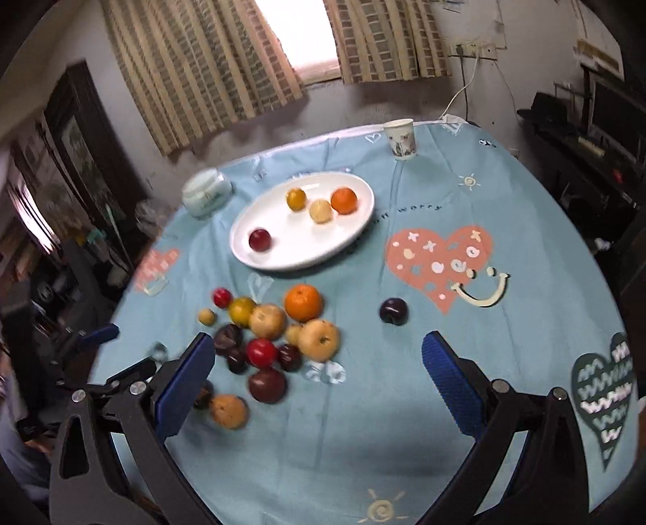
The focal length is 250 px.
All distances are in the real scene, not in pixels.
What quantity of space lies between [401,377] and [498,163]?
0.44m

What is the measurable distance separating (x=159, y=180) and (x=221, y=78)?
861 mm

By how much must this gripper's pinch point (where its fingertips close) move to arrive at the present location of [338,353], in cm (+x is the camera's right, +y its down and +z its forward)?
(1.9, 6.2, 13.1)

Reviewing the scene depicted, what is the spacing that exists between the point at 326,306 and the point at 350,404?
12.5 cm

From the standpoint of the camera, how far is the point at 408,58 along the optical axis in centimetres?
63.8

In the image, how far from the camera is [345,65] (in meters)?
0.74

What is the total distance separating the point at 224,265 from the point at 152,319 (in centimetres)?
18.0

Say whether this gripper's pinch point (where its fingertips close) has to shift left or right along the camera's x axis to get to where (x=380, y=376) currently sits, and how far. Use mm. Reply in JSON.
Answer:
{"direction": "right", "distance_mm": 60}

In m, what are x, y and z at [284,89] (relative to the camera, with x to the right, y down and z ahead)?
(-0.153, -0.754, 0.875)

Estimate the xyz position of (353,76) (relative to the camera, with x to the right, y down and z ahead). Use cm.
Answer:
(13.6, -75.3, 78.4)

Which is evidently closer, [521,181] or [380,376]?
[380,376]

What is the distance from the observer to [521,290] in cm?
22.5

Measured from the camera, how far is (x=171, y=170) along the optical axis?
1.28 metres

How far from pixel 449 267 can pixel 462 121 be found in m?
0.53

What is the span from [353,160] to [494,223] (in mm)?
346

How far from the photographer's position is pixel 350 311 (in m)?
0.29

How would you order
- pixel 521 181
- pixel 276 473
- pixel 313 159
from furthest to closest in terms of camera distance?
1. pixel 313 159
2. pixel 521 181
3. pixel 276 473

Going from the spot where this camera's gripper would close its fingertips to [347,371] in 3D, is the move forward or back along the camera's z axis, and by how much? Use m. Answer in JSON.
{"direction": "forward", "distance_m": 0.114}

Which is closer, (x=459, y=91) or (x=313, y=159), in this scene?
(x=313, y=159)

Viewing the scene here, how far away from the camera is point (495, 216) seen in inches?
11.86

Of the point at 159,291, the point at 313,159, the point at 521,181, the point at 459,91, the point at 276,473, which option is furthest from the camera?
the point at 459,91

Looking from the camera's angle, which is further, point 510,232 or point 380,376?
point 510,232

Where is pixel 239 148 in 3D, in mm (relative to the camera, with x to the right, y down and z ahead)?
(-430, -616, 1175)

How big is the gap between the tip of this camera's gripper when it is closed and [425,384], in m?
0.15

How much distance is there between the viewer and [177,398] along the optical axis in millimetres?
68

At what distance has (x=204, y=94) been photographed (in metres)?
0.92

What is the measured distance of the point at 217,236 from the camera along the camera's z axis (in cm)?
47.8
